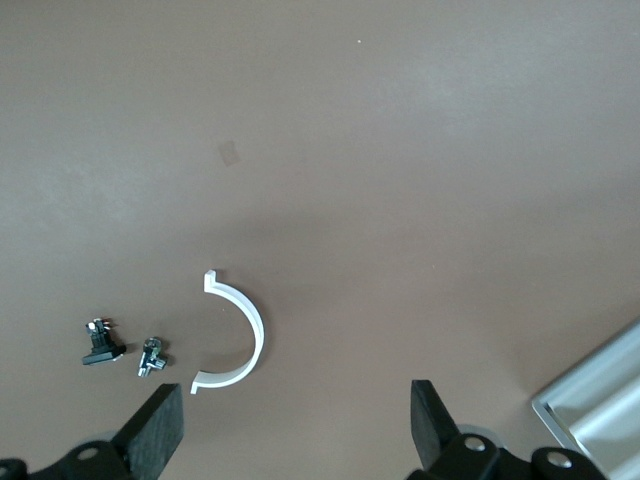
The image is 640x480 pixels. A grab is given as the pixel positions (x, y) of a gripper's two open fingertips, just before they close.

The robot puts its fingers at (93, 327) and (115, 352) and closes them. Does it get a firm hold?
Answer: No

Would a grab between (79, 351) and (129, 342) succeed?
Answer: Yes

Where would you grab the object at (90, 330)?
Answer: [[84, 318], [123, 361]]

